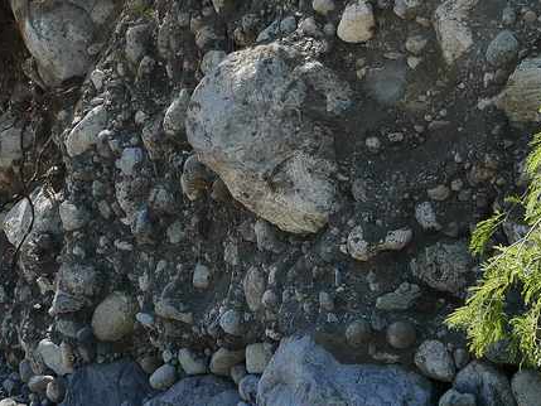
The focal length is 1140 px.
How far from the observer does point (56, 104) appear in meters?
5.18

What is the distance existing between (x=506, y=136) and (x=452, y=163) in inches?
7.9

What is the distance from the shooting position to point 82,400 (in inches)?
175

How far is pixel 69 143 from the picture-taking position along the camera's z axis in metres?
4.81

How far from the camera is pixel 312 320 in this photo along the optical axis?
144 inches

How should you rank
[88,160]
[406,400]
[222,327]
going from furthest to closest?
[88,160], [222,327], [406,400]

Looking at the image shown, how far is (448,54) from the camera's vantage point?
3569 mm

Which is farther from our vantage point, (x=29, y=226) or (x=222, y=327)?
(x=29, y=226)

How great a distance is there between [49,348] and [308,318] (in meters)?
1.48

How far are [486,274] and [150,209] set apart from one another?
1.82 meters

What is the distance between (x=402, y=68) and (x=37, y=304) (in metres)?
2.03

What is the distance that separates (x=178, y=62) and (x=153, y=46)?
0.72 ft

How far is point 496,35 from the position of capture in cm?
345

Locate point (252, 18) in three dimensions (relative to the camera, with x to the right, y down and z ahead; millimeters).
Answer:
(-63, -669, 4150)

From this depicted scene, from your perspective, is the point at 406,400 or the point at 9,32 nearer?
the point at 406,400

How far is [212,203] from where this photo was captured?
4.27 metres

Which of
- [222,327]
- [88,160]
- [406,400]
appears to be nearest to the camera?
[406,400]

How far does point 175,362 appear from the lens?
4.29 metres

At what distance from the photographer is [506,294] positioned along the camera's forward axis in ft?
10.6

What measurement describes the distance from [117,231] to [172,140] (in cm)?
52

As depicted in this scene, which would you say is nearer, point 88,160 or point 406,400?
point 406,400

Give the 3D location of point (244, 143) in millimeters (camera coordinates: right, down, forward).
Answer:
(-88, -201, 3858)

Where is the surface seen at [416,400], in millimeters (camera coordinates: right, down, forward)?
(430, 583, 3335)
